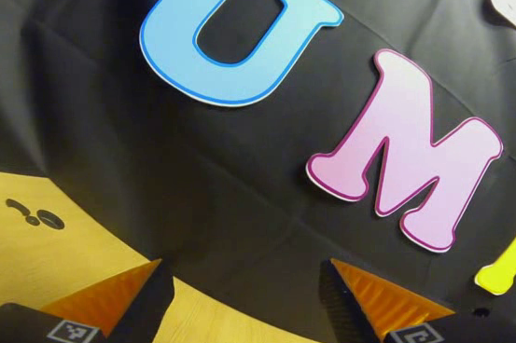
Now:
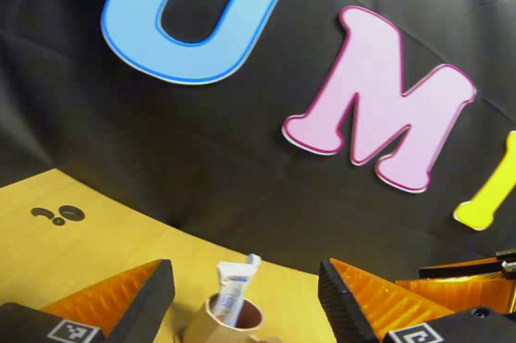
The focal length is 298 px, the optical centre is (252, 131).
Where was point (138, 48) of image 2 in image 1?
[171, 60]
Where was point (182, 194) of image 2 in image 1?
[179, 229]
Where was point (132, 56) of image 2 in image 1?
[163, 67]
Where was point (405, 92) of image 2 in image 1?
[434, 142]
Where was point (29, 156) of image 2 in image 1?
[25, 156]
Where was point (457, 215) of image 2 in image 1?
[478, 279]
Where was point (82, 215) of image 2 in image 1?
[64, 226]
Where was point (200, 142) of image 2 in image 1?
[212, 171]
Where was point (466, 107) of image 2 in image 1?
[493, 163]
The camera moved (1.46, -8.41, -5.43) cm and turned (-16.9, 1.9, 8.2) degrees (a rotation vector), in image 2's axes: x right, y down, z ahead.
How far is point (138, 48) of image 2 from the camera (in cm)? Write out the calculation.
Match in image 1: (171, 60)
Lens distortion: too large to triangulate
Estimated depth: about 49.0 cm
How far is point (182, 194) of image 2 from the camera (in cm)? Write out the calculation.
Match in image 1: (179, 229)
Lens distortion: too large to triangulate
Estimated depth: about 60.8 cm
